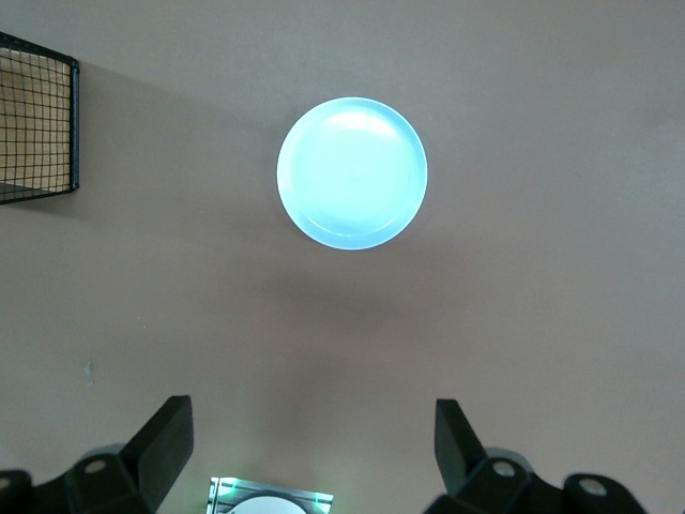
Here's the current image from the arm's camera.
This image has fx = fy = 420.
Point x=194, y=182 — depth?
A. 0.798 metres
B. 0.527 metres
B.
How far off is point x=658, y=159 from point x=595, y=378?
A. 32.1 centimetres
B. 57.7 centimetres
A.
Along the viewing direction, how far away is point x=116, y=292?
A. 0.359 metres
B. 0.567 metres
B.
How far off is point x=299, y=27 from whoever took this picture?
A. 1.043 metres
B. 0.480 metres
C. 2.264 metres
B.
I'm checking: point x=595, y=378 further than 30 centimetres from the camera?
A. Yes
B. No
A.
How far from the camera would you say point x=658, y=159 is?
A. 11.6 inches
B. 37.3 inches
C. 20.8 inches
C.
